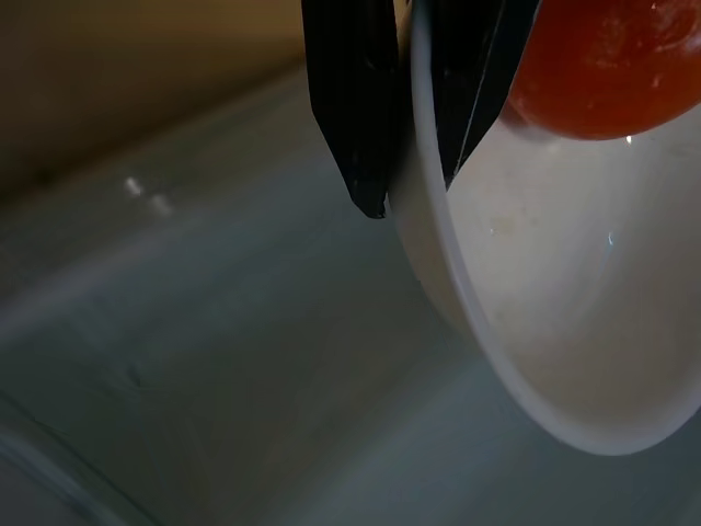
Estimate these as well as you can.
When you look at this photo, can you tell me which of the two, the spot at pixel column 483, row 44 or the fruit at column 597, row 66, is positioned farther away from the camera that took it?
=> Probably the fruit at column 597, row 66.
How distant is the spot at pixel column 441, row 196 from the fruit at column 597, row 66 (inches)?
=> 2.3 inches
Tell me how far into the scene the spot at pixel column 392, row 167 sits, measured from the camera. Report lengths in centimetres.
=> The spot at pixel column 392, row 167 sits about 8.0 centimetres away.
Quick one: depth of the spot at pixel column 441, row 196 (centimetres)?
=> The spot at pixel column 441, row 196 sits about 7.1 centimetres away.
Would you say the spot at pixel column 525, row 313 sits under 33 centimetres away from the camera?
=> yep
